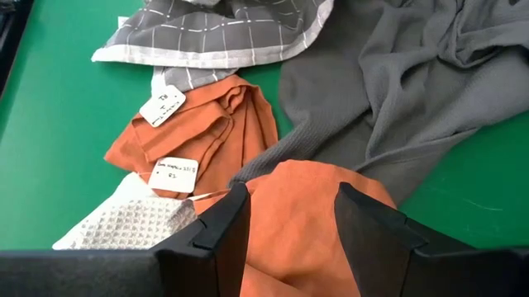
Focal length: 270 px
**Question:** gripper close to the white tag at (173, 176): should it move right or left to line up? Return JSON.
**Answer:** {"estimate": "left"}

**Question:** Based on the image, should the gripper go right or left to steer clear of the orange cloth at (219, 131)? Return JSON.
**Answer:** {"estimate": "right"}

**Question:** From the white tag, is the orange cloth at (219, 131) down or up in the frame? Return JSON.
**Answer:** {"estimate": "up"}

